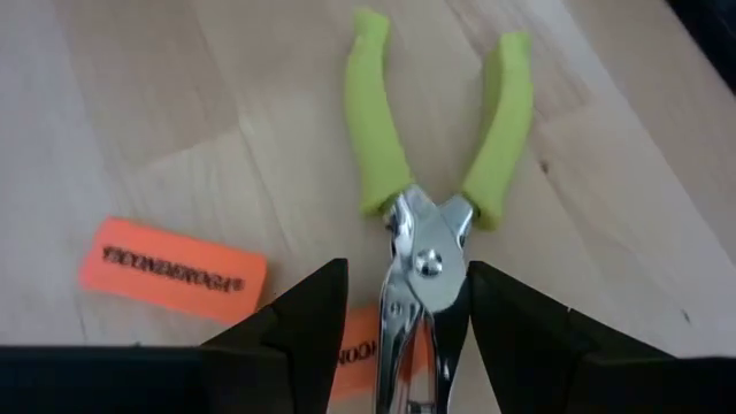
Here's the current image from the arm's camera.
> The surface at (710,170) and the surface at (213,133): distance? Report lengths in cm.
Roughly 19.2 cm.
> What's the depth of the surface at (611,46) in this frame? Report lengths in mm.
Roughly 157 mm.
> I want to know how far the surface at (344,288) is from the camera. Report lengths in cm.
Roughly 9.3 cm.
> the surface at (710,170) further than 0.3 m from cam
No.
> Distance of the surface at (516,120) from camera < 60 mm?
No.
